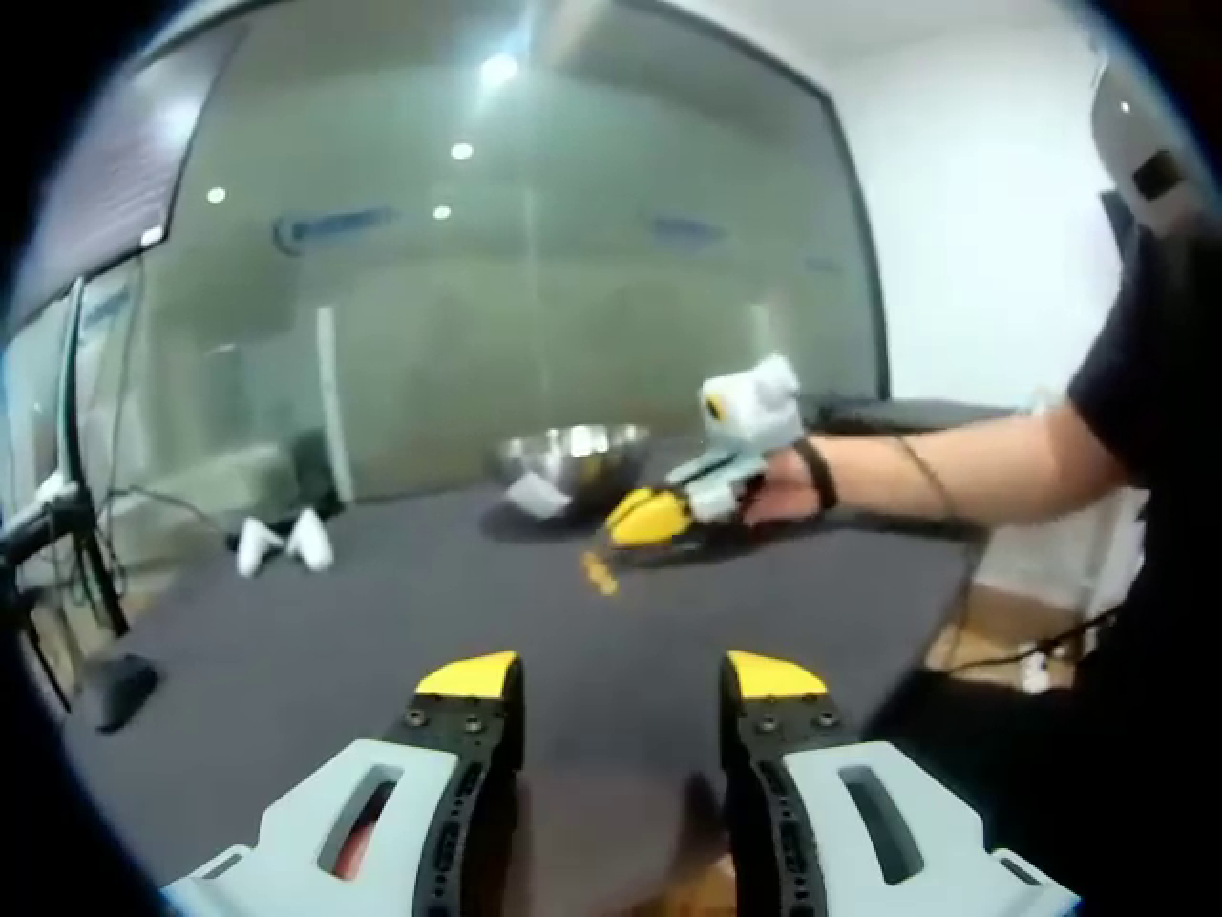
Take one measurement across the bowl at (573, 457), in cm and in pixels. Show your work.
Physical size ≈ 16.0 cm
Edges: (496, 476), (643, 468)
Size in pixels = √((643 - 496)² + (476 - 468)²) = 147 px
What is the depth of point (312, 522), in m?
0.380
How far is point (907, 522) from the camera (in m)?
0.340
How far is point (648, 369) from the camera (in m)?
0.907
